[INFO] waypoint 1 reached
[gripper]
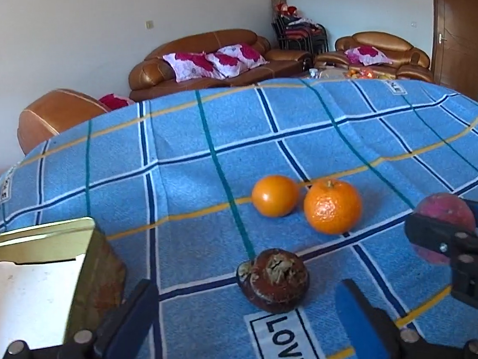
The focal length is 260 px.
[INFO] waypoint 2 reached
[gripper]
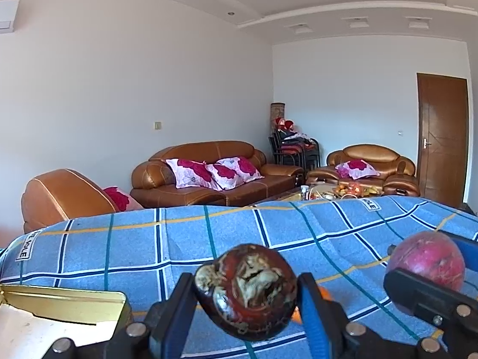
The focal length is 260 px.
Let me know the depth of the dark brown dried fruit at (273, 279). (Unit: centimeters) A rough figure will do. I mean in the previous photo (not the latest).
15 cm.
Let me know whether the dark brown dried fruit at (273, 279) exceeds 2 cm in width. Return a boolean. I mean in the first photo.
True
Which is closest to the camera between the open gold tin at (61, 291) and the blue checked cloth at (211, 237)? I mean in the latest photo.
The open gold tin.
